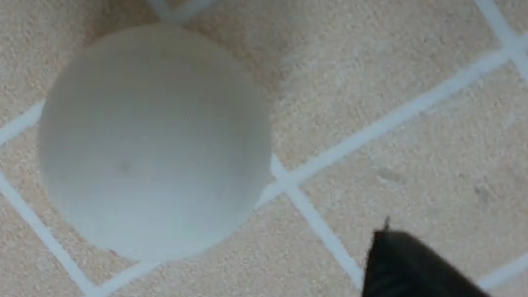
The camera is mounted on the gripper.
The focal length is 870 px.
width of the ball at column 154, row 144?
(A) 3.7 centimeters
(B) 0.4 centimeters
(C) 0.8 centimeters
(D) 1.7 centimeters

(A) 3.7 centimeters

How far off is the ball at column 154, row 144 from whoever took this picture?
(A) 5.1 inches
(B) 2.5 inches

(A) 5.1 inches

